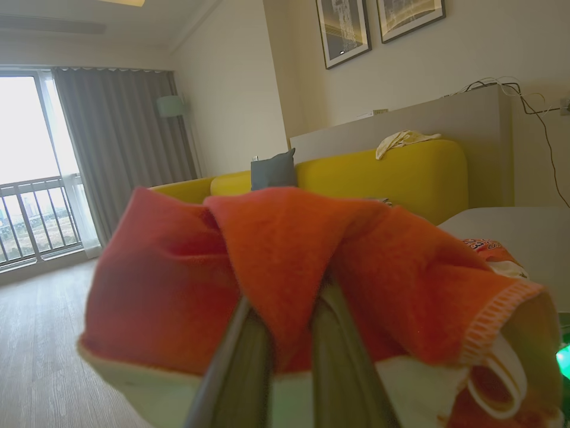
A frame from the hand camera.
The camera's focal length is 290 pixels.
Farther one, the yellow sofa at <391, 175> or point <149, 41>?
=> Point <149, 41>
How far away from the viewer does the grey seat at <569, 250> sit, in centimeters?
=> 64.4 centimeters
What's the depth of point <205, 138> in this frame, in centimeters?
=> 329.5 centimeters
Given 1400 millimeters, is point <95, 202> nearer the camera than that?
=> No
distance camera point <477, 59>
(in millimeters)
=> 1403 millimeters
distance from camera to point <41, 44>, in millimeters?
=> 2526 millimeters
